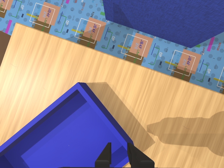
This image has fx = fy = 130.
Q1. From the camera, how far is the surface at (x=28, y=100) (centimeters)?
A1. 22.7cm

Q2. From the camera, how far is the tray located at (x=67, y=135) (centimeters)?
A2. 22.1cm

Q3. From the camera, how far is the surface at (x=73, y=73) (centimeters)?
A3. 22.5cm

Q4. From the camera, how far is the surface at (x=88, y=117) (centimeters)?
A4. 22.0cm

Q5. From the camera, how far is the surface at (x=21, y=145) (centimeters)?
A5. 22.3cm

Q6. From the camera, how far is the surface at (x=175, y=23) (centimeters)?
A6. 65.2cm

